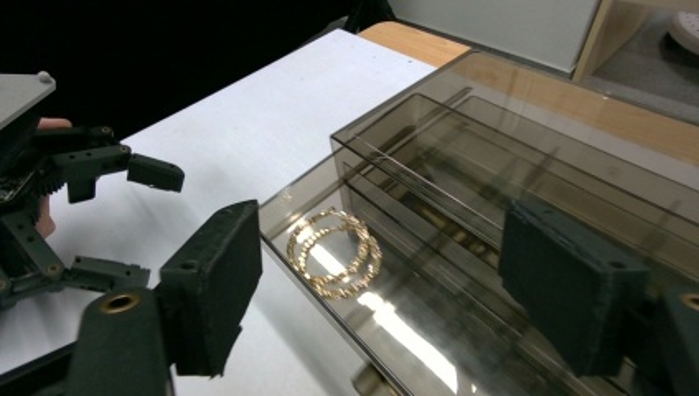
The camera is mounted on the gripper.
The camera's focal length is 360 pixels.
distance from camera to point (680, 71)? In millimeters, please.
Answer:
around 1401 millimetres
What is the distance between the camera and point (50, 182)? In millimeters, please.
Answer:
around 235 millimetres
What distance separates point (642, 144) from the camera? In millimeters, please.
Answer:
around 213 millimetres
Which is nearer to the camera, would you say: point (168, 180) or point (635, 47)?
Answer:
point (168, 180)
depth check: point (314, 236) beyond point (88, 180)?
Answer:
no
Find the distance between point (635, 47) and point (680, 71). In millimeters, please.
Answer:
around 223 millimetres
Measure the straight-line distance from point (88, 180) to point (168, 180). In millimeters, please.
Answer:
around 54 millimetres
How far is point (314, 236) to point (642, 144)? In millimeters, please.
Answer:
around 203 millimetres
